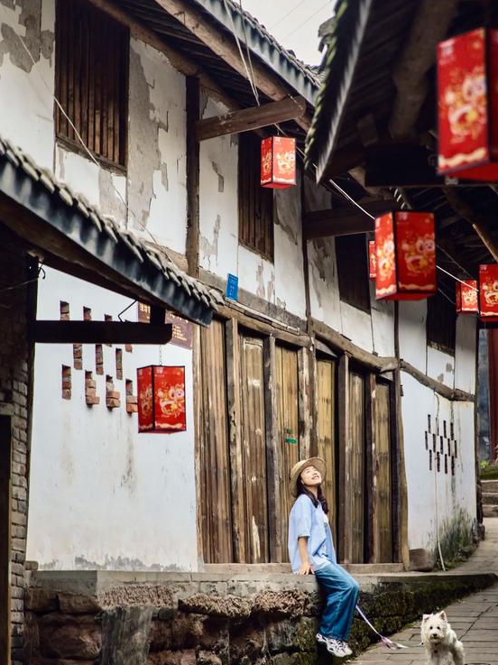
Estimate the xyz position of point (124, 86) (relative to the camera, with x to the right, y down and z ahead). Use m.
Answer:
(-1.12, -2.22, 11.42)

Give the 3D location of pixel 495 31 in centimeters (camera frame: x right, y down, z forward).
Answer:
(106, -129, 539)

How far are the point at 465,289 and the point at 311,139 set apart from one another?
10.8 metres

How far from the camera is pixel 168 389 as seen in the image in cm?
1051

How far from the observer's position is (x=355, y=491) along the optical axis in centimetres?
1690

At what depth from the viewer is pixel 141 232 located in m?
11.5

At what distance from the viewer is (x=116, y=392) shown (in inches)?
429

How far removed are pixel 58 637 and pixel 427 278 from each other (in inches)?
137

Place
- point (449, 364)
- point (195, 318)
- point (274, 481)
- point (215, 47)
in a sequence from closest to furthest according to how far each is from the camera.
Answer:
point (195, 318) → point (215, 47) → point (274, 481) → point (449, 364)

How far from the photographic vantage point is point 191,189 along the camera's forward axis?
495 inches

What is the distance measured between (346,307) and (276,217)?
8.73 feet

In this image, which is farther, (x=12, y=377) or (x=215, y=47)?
(x=215, y=47)

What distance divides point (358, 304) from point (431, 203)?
8.53 meters

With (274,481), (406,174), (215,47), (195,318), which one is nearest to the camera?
(406,174)

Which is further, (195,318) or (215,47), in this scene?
(215,47)

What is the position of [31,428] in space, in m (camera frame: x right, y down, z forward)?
(-1.54, 0.68, 9.02)

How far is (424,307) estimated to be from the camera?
798 inches

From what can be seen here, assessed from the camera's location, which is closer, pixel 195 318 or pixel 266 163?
pixel 195 318

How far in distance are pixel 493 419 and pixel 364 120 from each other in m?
23.7

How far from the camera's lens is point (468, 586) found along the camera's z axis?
16.3 metres

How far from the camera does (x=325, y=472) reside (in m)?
16.1

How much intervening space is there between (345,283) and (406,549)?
4077 millimetres

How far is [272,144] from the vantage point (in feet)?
42.9
